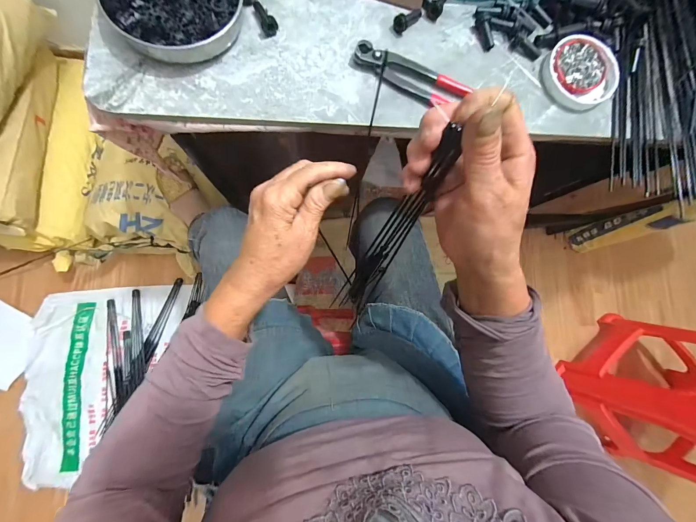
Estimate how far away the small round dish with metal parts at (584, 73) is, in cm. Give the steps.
Endpoints: (539, 73), (619, 73)
Physical size ≈ 9.9 cm
Size in pixels = 619 − 539 = 80 px
Focal length ≈ 290 px
Distance from the camera = focal length × physical size / size in pixels = 290 × 9.9 / 80 = 35.9 cm
